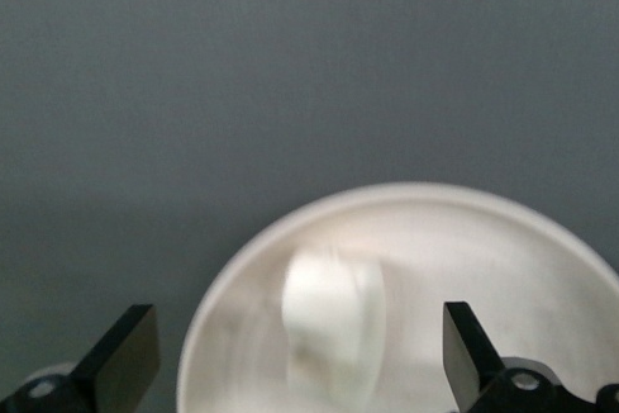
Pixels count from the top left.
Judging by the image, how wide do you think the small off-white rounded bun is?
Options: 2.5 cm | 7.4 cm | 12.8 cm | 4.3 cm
4.3 cm
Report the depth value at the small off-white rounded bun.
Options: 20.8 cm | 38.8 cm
20.8 cm
